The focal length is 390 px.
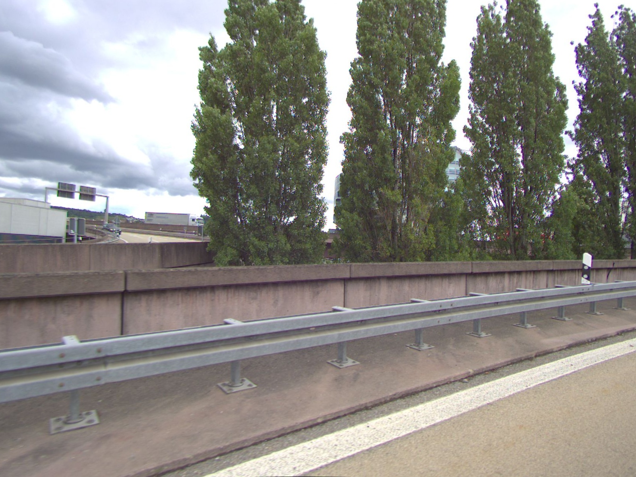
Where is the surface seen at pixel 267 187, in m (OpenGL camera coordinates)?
(-1.93, 1.88, -14.76)

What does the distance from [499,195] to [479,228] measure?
263 cm

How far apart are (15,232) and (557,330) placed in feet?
207

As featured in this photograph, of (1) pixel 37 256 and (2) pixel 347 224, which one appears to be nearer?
(1) pixel 37 256

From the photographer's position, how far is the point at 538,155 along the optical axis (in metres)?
23.1

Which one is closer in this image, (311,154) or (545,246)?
(311,154)

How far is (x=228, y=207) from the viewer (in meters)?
15.5

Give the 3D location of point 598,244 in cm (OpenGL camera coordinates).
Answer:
(1821, -37, -2611)

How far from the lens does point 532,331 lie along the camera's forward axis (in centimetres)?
613

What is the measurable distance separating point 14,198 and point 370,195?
213 ft

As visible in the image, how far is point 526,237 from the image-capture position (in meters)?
22.6

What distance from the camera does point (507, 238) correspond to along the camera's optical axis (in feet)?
82.2

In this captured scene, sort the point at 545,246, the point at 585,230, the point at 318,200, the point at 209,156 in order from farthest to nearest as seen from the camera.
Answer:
the point at 585,230, the point at 545,246, the point at 318,200, the point at 209,156

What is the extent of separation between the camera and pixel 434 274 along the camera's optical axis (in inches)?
275

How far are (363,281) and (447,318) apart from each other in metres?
1.36

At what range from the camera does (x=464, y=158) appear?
1015 inches

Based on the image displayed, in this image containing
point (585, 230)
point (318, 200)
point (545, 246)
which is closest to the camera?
point (318, 200)

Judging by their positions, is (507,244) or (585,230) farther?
(585,230)

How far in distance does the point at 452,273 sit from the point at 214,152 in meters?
11.2

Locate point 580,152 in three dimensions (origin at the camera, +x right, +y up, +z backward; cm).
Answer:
(1811, 570, -2776)

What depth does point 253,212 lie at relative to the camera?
48.1ft

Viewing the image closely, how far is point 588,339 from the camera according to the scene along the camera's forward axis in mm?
6076

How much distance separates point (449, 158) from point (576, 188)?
37.9 feet
